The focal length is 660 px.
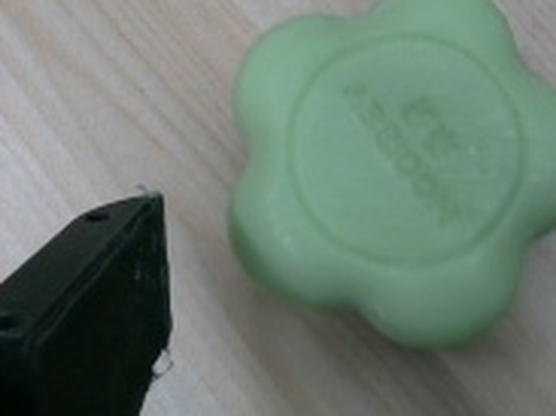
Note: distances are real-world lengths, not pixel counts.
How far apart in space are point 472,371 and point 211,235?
6.2cm

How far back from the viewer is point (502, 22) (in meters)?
0.110

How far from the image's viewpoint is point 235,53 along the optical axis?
14.7 cm

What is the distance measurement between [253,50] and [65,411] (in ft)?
0.224

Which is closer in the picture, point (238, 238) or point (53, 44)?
point (238, 238)

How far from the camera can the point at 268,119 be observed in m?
0.110

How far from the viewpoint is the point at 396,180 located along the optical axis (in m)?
0.105

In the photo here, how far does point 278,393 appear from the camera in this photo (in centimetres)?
13.9

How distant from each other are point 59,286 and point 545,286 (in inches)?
4.03

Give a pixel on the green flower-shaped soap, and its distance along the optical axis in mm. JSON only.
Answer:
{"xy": [408, 162], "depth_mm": 105}

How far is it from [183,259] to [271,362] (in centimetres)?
2.9

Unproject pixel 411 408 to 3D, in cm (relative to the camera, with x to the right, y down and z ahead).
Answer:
(2.8, 4.2, 13.6)

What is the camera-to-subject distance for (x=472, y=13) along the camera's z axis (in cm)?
10.9

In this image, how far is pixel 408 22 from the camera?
0.109 meters

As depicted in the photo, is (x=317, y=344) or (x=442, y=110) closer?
(x=442, y=110)

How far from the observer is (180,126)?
14.6cm

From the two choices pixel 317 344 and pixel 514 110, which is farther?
pixel 317 344

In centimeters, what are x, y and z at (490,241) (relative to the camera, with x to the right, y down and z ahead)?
(3.4, 0.5, 10.4)
